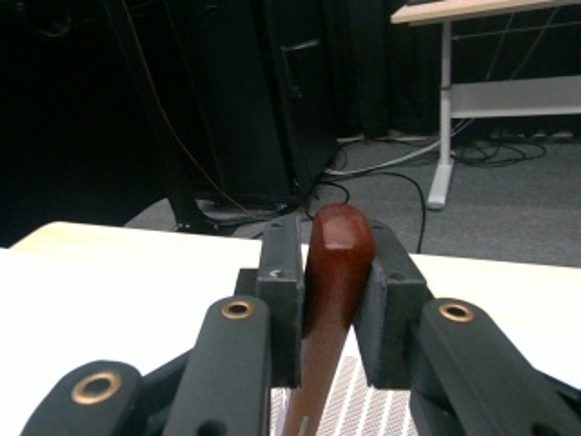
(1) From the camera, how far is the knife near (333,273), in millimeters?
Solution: 83 mm, roughly.
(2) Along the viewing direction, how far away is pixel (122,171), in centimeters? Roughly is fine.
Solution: 147 cm or so.
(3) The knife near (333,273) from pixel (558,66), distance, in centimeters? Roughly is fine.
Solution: Around 210 cm.
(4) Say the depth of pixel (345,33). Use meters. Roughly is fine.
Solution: I'd estimate 2.00 m.
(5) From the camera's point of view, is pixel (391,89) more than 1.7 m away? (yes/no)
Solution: Yes
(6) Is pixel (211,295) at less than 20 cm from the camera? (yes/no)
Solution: No
